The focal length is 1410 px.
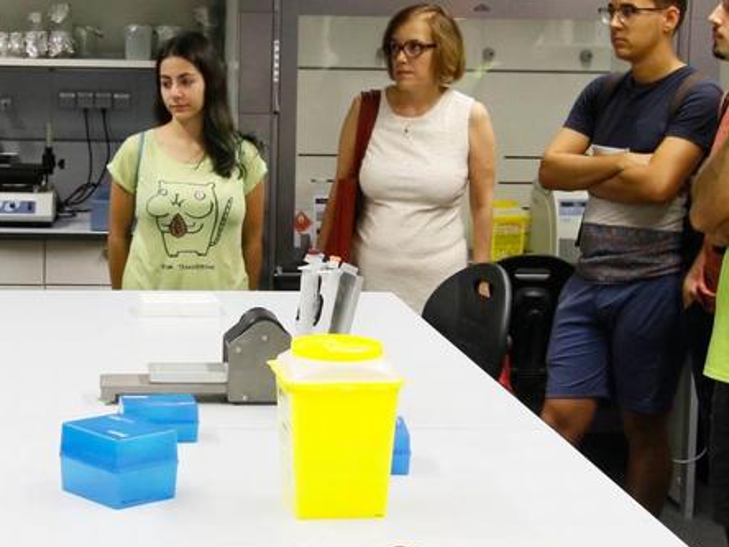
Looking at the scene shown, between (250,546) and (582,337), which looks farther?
(582,337)

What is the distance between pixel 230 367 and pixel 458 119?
5.32 ft

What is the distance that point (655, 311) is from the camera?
3524 millimetres

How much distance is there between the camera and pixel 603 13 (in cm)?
476

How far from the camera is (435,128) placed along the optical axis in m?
3.81

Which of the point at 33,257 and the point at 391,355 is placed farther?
the point at 33,257

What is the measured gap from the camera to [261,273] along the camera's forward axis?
4.32 metres

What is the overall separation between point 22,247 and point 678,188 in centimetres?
216

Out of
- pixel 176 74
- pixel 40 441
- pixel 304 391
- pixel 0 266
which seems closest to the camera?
pixel 304 391

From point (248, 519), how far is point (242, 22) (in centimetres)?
300

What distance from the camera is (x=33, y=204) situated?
14.9ft

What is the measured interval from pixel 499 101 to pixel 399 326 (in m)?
2.00

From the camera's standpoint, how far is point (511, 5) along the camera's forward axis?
469cm

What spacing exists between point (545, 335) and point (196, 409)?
82.1 inches

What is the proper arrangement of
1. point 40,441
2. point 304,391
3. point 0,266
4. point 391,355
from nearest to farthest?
point 304,391
point 40,441
point 391,355
point 0,266

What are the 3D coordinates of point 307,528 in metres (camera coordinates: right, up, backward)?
(-0.06, -0.25, -1.39)

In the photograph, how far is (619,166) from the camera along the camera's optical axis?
3484mm

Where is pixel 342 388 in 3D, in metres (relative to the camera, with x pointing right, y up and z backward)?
(-0.03, -0.14, -1.71)

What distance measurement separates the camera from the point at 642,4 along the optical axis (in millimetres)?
3559

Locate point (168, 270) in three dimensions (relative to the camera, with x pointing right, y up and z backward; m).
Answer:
(-0.50, 0.01, -3.59)

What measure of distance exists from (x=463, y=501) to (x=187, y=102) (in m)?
1.93

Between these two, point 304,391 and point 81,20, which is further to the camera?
point 81,20

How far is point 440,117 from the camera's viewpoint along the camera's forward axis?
383 cm
